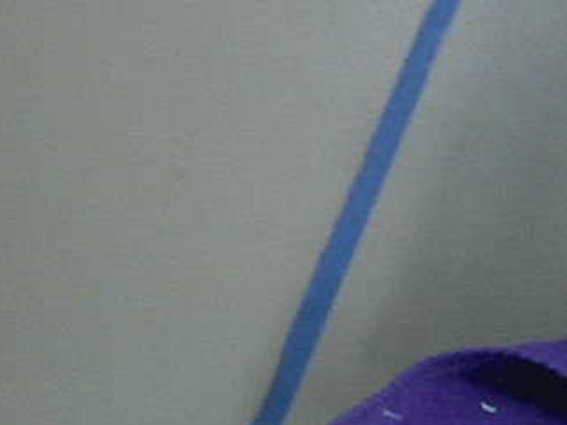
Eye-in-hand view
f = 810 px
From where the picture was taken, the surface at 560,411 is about 9.4 inches away.
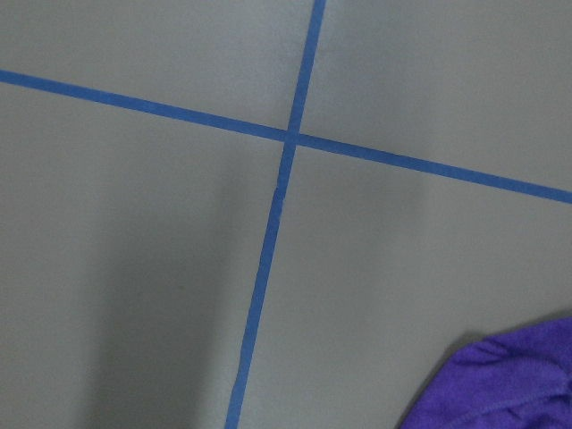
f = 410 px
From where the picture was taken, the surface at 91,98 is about 13.2 inches away.
